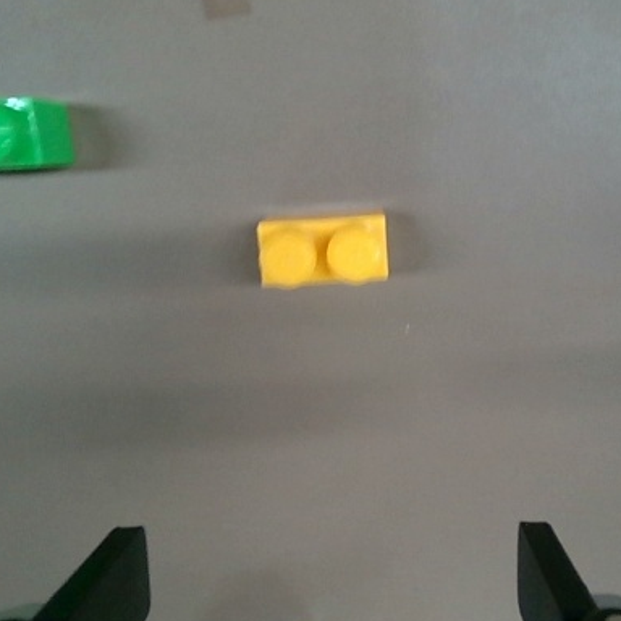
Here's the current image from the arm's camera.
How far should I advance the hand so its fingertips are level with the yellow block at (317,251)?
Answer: about 14.8 centimetres
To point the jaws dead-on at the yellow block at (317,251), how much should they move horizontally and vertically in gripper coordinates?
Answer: left: 1.8 centimetres; up: 7.3 centimetres
